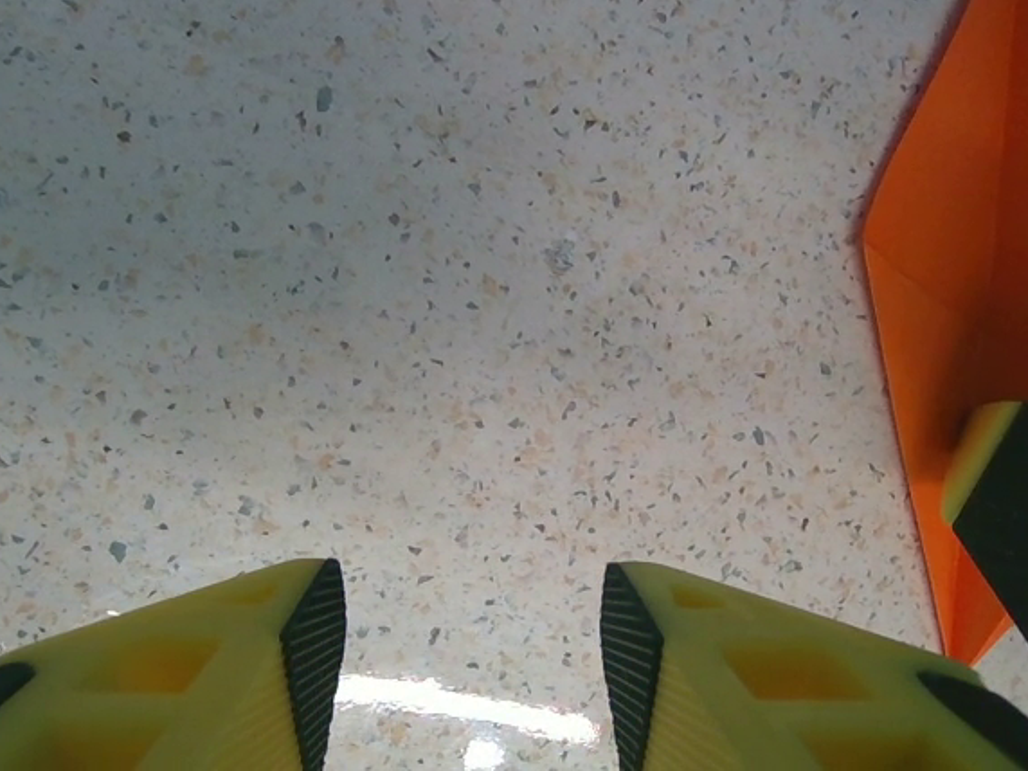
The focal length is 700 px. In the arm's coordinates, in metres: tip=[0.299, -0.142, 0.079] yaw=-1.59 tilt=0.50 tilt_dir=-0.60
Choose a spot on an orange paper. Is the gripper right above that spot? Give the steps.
Orange paper: at (953, 220)
Where the gripper would land: (386, 471)
Offset right in the image ≈ 0.160 m
Offset up in the image ≈ 0.061 m
Image right, in the arm's axes = (cos(yaw), sin(yaw)) = (cos(-1.59), sin(-1.59)) = (-0.019, -1.000)
Image up, in the arm's axes = (-sin(yaw), cos(yaw)) = (1.000, -0.019)
Move = offset right × image right + offset up × image up = 0.160 × (-0.019, -1.000) + 0.061 × (1.000, -0.019) = (0.058, -0.161) m
Goal = tip + move = (0.299, -0.142) + (0.058, -0.161) = (0.357, -0.303) m
Length of the move = √(0.058² + (-0.161)²) = 0.171 m
Lined up (within 0.02 m)? 0.171 ≥ 0.02, so no
